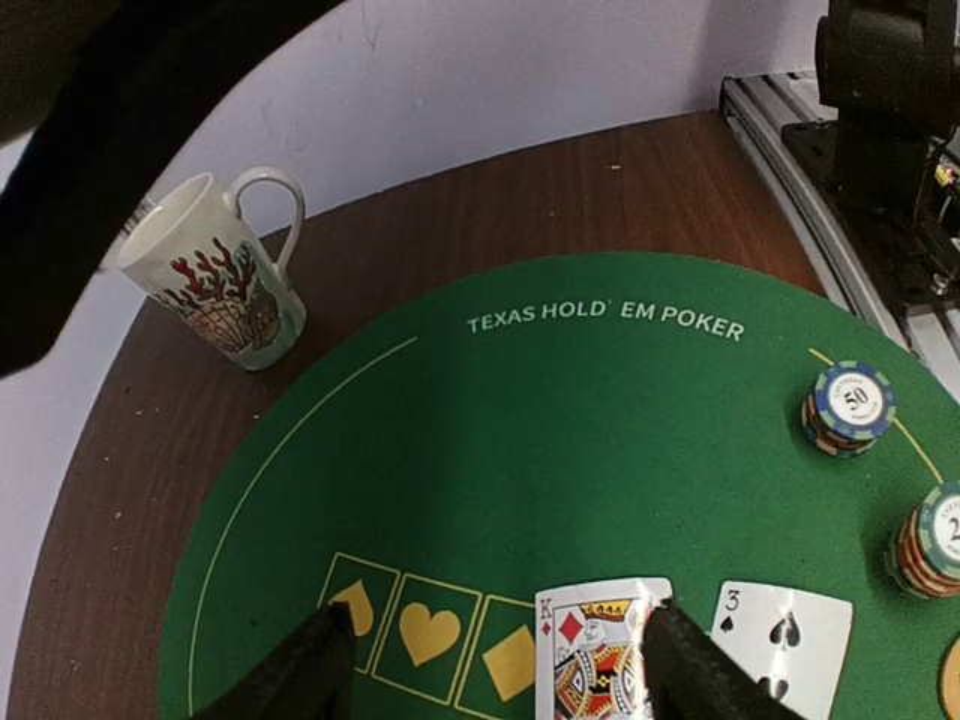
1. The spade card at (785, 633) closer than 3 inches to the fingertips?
no
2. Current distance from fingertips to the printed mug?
It's 11.7 inches.
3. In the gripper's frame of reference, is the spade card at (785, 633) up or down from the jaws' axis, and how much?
Move the gripper 2.7 inches down.
